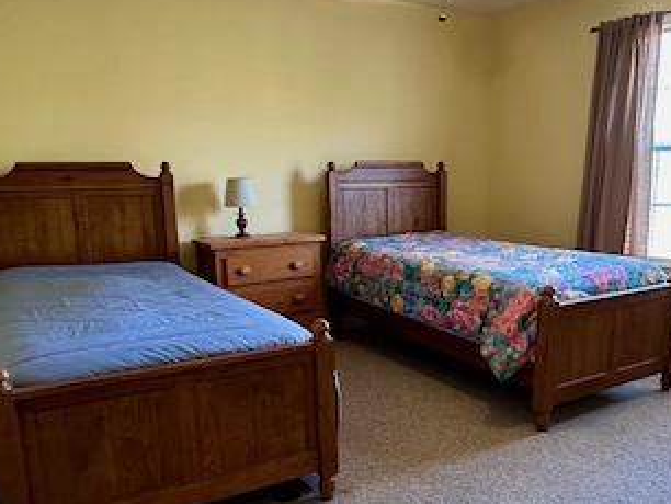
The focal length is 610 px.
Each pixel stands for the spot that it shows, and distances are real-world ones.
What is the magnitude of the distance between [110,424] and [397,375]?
7.18 feet

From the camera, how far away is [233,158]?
179 inches

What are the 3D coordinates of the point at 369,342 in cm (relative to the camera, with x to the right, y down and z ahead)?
(28, 72, 467)

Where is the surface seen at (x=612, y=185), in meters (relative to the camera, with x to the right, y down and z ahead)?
(2.02, -0.47, 4.31)

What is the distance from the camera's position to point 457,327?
3.39m

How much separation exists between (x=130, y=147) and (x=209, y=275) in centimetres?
99

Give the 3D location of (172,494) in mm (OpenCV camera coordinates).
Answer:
(-571, 868, 2149)

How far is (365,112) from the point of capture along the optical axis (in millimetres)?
5051

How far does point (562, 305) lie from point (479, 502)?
109 centimetres

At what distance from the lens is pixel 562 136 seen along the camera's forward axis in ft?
15.9

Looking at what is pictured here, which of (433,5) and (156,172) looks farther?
(433,5)

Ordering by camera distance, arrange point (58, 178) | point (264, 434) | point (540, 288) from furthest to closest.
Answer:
point (58, 178) > point (540, 288) > point (264, 434)

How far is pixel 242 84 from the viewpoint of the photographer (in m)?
4.55

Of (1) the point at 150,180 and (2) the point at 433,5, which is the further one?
(2) the point at 433,5

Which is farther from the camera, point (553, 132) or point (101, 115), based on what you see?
point (553, 132)

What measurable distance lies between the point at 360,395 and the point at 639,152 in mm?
2574

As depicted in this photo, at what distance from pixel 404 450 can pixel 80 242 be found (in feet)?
8.06

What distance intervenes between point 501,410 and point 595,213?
197 cm

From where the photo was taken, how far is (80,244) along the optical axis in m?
3.99

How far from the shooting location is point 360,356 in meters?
4.34

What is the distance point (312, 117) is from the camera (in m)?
4.84

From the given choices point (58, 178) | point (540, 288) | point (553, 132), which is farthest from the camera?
point (553, 132)

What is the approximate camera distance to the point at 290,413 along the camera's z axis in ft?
7.70
